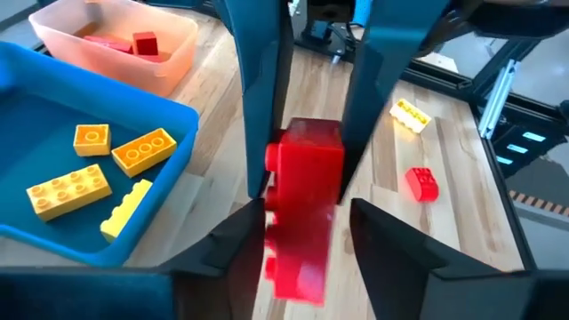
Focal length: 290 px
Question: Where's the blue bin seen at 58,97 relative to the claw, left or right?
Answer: The answer is left.

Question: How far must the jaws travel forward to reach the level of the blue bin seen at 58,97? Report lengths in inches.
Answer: The blue bin seen at 58,97: 11.0 in.

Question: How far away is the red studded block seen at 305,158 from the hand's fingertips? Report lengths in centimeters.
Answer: Distance is 2.5 cm.

